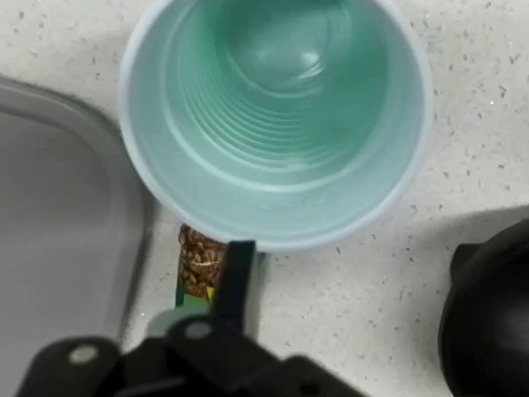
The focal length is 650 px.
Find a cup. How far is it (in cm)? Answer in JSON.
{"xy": [275, 107], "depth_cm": 29.4}
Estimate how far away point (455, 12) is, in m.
0.29
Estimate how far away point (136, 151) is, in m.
0.20
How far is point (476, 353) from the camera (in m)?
0.34
